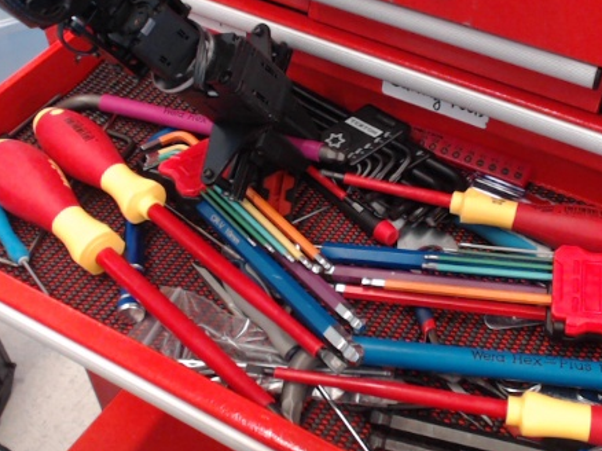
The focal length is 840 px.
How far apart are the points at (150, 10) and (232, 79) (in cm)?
5.3
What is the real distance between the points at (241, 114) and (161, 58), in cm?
4.8
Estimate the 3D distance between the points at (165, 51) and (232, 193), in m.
0.08
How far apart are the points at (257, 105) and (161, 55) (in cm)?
5.0
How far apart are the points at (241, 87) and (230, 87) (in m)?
0.008
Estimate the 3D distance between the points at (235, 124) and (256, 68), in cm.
3.9
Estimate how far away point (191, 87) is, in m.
0.41
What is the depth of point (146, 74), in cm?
39.5
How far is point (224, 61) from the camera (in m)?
0.41
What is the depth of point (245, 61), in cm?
40.8
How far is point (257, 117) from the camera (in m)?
0.41
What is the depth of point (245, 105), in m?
0.40
